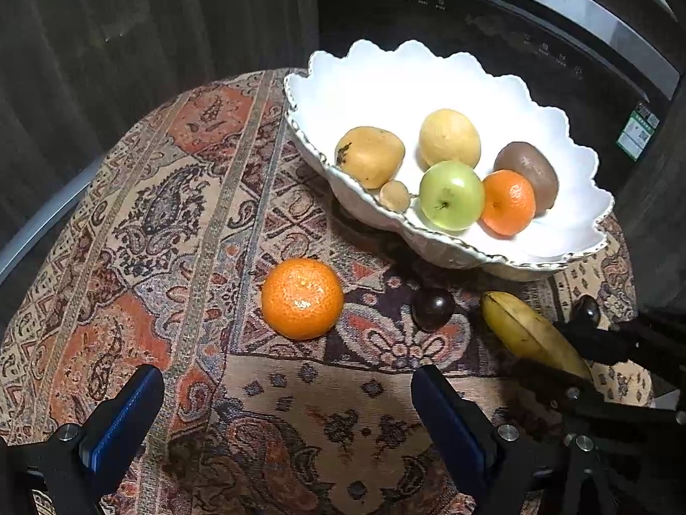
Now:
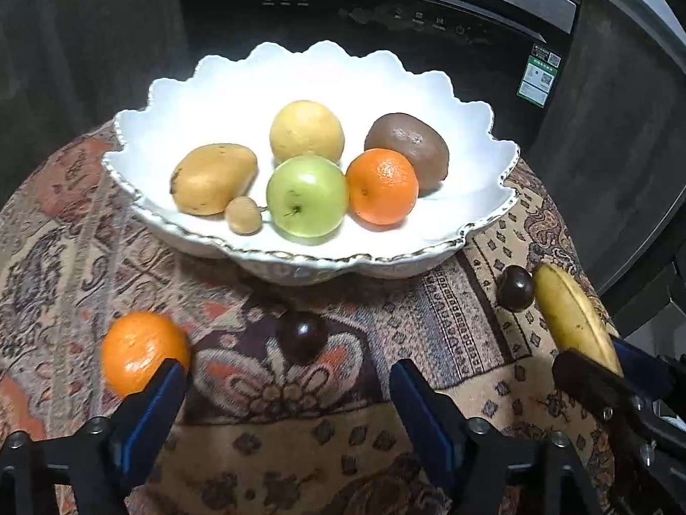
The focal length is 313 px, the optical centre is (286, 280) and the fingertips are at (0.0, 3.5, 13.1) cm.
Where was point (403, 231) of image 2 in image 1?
[514, 243]
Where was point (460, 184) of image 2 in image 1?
[563, 217]
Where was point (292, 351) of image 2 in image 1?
[424, 319]
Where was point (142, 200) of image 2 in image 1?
[331, 164]
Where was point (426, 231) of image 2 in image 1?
[532, 249]
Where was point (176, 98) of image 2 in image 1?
[334, 73]
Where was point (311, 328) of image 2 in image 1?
[445, 303]
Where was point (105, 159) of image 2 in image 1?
[288, 116]
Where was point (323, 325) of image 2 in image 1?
[451, 303]
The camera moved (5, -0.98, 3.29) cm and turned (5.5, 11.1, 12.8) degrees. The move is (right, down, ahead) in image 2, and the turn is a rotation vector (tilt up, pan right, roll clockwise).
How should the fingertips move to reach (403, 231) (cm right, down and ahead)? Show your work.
Match in image 1: (514, 243)
Lens distortion: too large to triangulate
Depth: about 19.0 cm
Right of the camera: about 7.5 cm
Down from the camera: about -3.1 cm
Offset = (right, down, depth) - fingertips = (7.5, -3.1, 19.0) - (0.0, 3.5, 13.1) = (7.5, -6.6, 5.9) cm
Is that point where the fingertips would close? no
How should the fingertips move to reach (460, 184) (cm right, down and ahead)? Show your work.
Match in image 1: (563, 217)
Lens distortion: too large to triangulate
Depth: about 19.3 cm
Right of the camera: about 12.5 cm
Down from the camera: about -6.9 cm
Offset = (right, down, depth) - fingertips = (12.5, -6.9, 19.3) - (0.0, 3.5, 13.1) = (12.5, -10.4, 6.2) cm
Is that point where the fingertips would close? no
